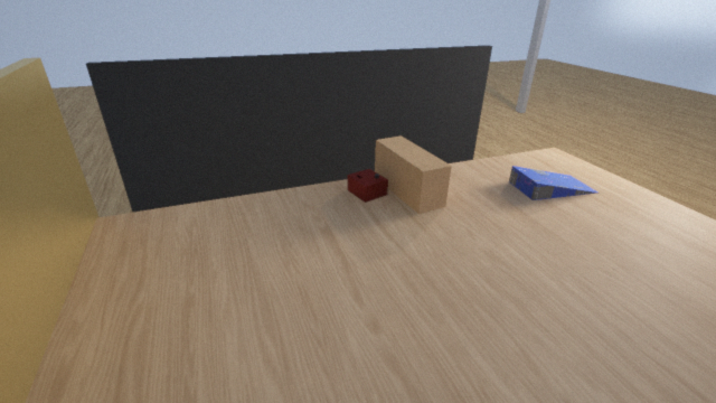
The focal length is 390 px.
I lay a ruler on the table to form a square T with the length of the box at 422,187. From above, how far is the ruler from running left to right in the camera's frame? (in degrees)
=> 27°
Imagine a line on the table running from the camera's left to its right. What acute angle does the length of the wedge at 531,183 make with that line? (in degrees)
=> 13°
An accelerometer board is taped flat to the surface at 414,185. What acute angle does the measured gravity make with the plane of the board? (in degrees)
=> 0°
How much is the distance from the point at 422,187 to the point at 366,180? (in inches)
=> 4.7 in
